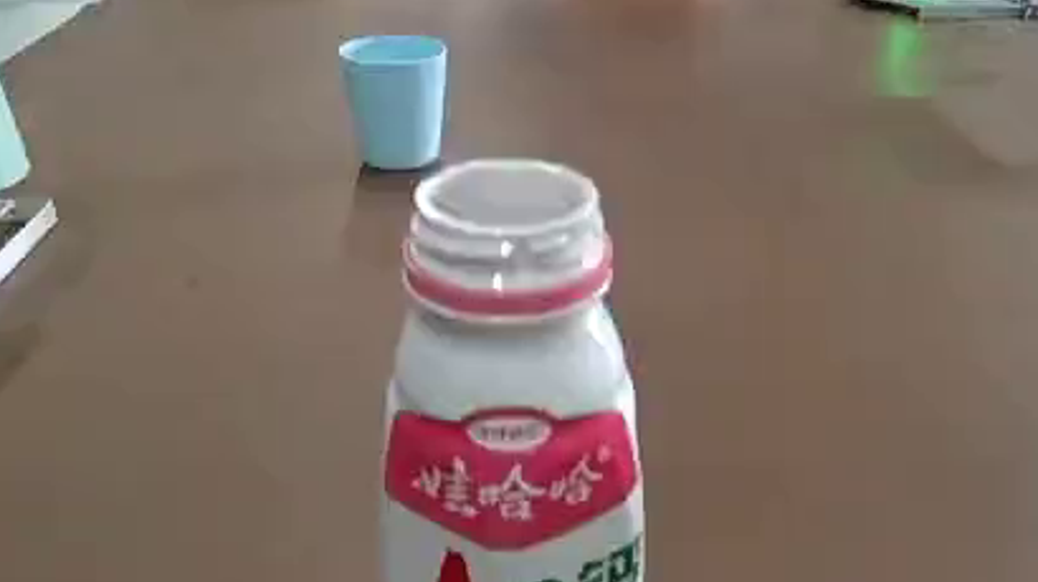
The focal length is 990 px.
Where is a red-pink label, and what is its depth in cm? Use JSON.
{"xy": [512, 476], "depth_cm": 19.0}
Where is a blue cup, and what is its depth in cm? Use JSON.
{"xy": [393, 72], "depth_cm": 67.6}
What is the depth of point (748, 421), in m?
0.46
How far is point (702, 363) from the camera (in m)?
0.50
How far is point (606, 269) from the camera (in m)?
0.19
